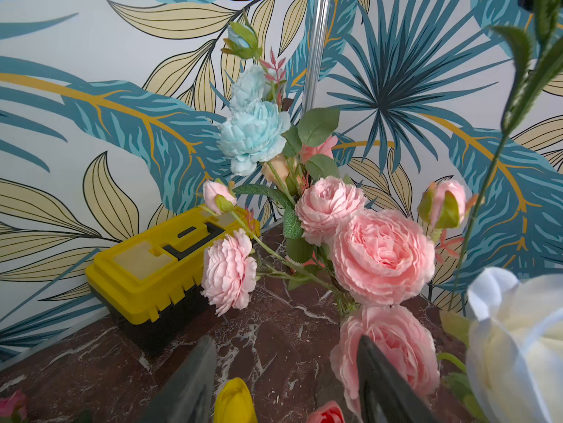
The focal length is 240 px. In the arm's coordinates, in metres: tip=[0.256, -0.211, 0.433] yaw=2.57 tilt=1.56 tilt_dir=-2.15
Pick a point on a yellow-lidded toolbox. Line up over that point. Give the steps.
Yellow-lidded toolbox: pixel (145, 275)
Spot straight below the gripper: below the image
Error right in the image: about -0.224 m
Error up in the image: about 0.273 m
Image right, in the arm's axes = (cos(yaw), sin(yaw)) = (cos(2.57), sin(2.57)) = (-0.841, 0.541)
Image up, in the arm's axes = (-sin(yaw), cos(yaw)) = (-0.541, -0.841)
Move = error right * image right + error up * image up = -0.224 * (-0.841, 0.541) + 0.273 * (-0.541, -0.841) = (0.041, -0.351) m
Target = tip + move = (0.256, -0.211) + (0.041, -0.351) = (0.297, -0.562) m
Distance to move = sqrt(0.041^2 + (-0.351)^2) = 0.353 m
Lined up before the move (within 0.02 m)? 0.353 >= 0.02, so no
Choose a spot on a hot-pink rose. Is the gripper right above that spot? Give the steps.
Hot-pink rose: pixel (382, 251)
Spot straight below the gripper: below the image
Error right in the image: about 0.067 m
Error up in the image: about 0.071 m
Image right, in the arm's axes = (cos(yaw), sin(yaw)) = (cos(2.57), sin(2.57)) = (-0.841, 0.541)
Image up, in the arm's axes = (-sin(yaw), cos(yaw)) = (-0.541, -0.841)
Move = error right * image right + error up * image up = 0.067 * (-0.841, 0.541) + 0.071 * (-0.541, -0.841) = (-0.095, -0.023) m
Target = tip + move = (0.256, -0.211) + (-0.095, -0.023) = (0.161, -0.234) m
Distance to move = sqrt((-0.095)^2 + (-0.023)^2) = 0.098 m
Lined up (within 0.02 m)? 0.098 >= 0.02, so no
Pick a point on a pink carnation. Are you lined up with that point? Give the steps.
Pink carnation: pixel (229, 276)
Spot straight below the gripper: below the image
Error right in the image: about -0.041 m
Error up in the image: about 0.099 m
Image right, in the arm's axes = (cos(yaw), sin(yaw)) = (cos(2.57), sin(2.57)) = (-0.841, 0.541)
Image up, in the arm's axes = (-sin(yaw), cos(yaw)) = (-0.541, -0.841)
Move = error right * image right + error up * image up = -0.041 * (-0.841, 0.541) + 0.099 * (-0.541, -0.841) = (-0.019, -0.105) m
Target = tip + move = (0.256, -0.211) + (-0.019, -0.105) = (0.237, -0.316) m
Distance to move = sqrt((-0.019)^2 + (-0.105)^2) = 0.107 m
Lined up (within 0.02 m)? 0.107 >= 0.02, so no
